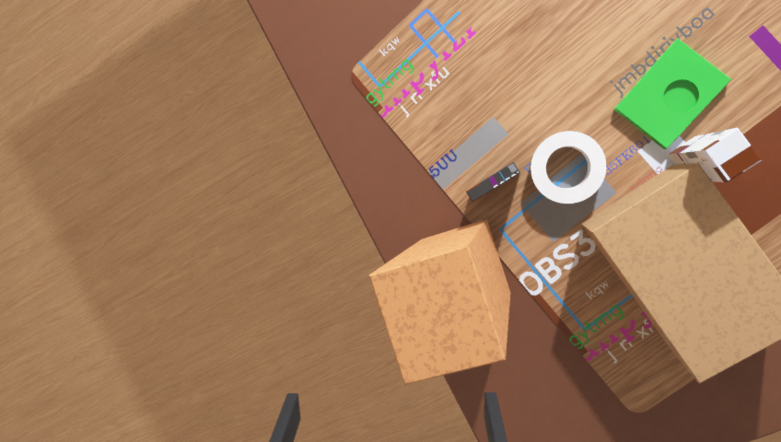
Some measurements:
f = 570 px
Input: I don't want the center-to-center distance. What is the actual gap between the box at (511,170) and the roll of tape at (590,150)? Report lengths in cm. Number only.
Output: 0.8
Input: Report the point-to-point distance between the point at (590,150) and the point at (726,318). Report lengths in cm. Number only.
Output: 14.3
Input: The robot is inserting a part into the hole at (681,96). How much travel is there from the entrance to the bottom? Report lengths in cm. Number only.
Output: 0.4
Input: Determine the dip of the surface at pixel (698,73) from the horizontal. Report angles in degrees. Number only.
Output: 0
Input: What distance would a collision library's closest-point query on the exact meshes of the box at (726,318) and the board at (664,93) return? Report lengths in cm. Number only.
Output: 1.3
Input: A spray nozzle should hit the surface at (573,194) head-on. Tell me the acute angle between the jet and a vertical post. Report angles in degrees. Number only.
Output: 0
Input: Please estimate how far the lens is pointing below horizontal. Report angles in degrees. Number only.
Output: 76
